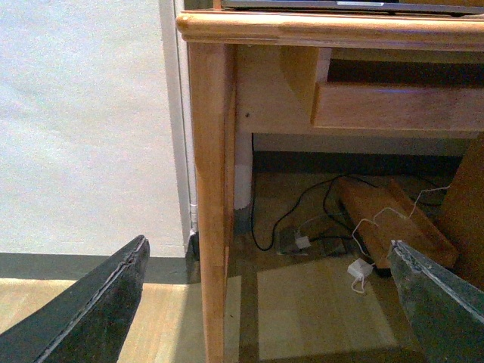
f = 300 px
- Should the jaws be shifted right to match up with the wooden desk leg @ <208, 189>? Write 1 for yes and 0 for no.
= 0
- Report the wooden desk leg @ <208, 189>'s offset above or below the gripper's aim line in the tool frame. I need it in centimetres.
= down 13.3
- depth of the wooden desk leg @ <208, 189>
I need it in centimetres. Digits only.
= 39.7
